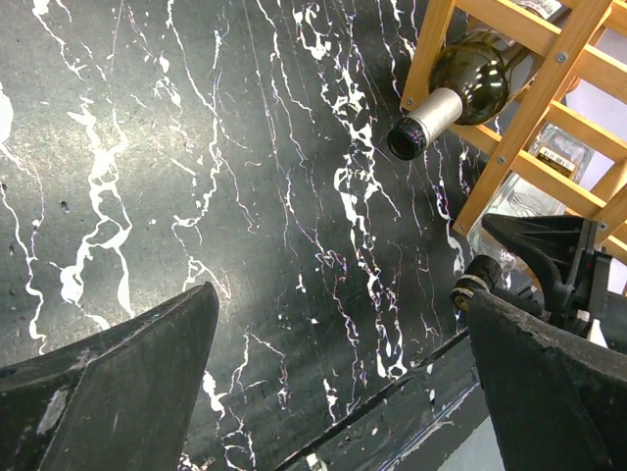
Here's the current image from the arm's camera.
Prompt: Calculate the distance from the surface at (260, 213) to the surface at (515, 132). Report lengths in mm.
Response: Best guess: 228 mm.

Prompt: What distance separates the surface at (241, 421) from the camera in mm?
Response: I'd estimate 314 mm.

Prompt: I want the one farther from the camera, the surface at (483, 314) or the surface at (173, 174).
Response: I'd go with the surface at (173, 174).

